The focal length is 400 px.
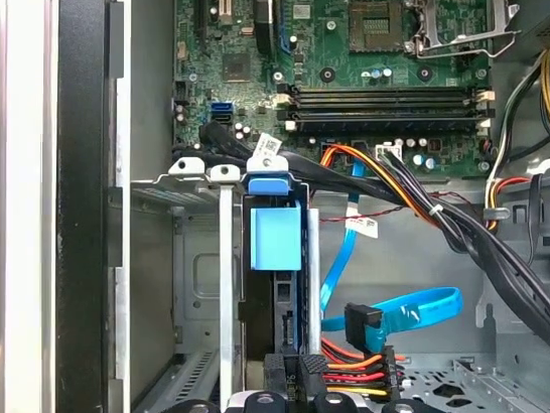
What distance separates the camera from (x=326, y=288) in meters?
0.25

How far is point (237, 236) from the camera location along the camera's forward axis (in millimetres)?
174

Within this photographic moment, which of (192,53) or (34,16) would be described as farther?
(34,16)

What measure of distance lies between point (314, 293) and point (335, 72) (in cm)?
20.2

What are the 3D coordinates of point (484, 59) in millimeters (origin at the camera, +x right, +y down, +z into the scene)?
(160, -112, 311)

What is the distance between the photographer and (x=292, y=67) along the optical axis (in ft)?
1.04

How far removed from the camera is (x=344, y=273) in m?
0.32

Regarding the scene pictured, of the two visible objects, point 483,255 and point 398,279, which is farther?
point 398,279

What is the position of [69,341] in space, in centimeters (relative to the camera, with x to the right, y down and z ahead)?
(-7.9, 5.2, 14.8)

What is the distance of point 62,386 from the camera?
14.7 cm

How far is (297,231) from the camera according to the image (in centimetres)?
16.7

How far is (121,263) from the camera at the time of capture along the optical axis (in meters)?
0.16

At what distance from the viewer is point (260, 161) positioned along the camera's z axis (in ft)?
0.55

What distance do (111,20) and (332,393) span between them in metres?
0.16

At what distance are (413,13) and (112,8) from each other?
0.24 meters

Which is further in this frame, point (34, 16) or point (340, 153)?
point (34, 16)

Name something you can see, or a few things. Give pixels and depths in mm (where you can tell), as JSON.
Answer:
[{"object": "blue data cable", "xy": [400, 310]}, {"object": "cage", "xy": [189, 276], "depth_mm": 320}, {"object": "disk", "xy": [276, 237], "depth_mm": 166}]

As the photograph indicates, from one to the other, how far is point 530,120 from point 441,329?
18.0cm
